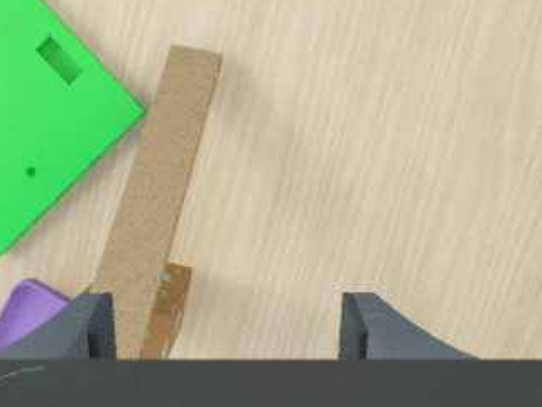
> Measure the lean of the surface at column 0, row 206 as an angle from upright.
about 90 deg
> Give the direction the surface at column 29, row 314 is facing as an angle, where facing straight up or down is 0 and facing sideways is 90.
about 0 deg
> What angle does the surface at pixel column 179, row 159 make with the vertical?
about 49 deg
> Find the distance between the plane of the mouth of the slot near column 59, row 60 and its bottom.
about 0.6 in
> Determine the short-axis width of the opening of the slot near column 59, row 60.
about 0.7 in
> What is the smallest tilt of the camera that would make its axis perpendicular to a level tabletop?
about 7 deg
